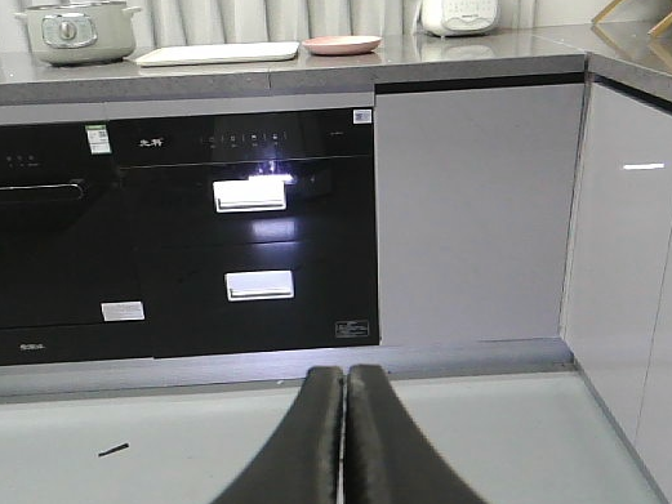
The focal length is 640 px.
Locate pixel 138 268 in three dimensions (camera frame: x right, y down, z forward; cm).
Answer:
(-48.2, 4.2, 158.1)

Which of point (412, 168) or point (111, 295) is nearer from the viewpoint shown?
point (412, 168)

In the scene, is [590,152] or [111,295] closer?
[590,152]

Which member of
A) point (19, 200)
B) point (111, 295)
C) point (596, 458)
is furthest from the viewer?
point (111, 295)

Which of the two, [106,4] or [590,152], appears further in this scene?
[106,4]

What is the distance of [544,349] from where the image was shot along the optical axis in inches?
66.99

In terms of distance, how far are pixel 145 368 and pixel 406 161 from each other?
0.88 meters

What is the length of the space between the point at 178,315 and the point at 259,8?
3.102 ft

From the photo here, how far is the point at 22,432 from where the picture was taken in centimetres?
161.8

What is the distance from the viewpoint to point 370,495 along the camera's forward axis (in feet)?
0.26

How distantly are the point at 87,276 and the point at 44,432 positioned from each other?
1.332ft

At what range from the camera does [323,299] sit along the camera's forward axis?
162.5cm

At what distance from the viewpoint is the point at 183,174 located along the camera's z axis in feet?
4.87

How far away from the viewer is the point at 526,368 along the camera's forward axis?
172.4 centimetres

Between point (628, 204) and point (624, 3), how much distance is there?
984mm

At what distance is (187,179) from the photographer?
1487mm

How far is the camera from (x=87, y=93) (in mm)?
1391

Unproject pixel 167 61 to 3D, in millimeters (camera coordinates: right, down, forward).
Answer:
(-394, -446, 1511)

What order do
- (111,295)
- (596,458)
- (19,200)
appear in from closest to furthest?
(596,458)
(19,200)
(111,295)

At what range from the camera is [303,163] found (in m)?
1.48

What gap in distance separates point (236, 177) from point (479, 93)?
0.58 metres

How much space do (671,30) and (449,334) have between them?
0.92 m

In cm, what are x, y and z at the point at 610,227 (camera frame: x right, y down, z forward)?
(56.3, -5.0, 131.2)
